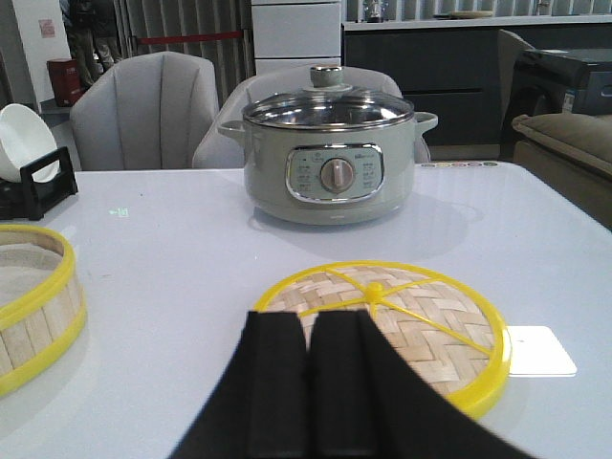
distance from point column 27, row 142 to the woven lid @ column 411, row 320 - 0.651m
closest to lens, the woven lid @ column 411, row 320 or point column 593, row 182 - the woven lid @ column 411, row 320
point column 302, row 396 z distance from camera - 0.084m
